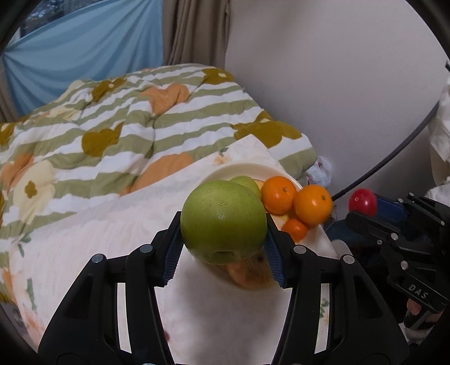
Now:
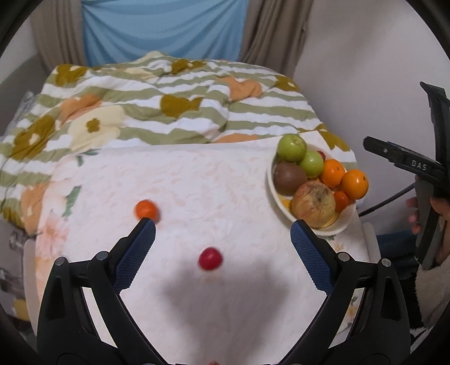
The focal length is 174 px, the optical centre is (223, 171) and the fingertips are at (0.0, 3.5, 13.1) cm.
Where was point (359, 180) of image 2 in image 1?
[316, 202]
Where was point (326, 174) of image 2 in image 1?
[269, 200]
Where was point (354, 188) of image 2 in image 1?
[312, 212]
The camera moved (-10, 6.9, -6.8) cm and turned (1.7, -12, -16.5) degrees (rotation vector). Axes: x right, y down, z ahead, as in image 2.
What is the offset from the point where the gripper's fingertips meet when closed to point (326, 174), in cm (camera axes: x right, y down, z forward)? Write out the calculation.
Same point in image 1: (269, 200)
Lens distortion: significant, but it mostly cancels in the depth
With the camera's turn undone = (269, 200) rotated by (-1.7, 12, 16.5) degrees = (299, 226)
Shift in y = 226 - 174 = 52 px
Pixels from centre = 226 - 171 = 55 px
Depth = (focal length * move down - pixels from centre * move ahead) / shift = (174 * 6.9 - 55 * (-6.8)) / 52 = (1200.6 - (-374)) / 52 = 1574.6 / 52 = 30.3 cm
Right of the camera: about 20.5 cm
Down from the camera: about 0.5 cm
Offset = (right, down, depth) - fingertips = (20.5, 0.5, 30.3) - (0.0, 3.5, 13.1) = (20.5, -3.0, 17.2) cm
Between the fingers? no
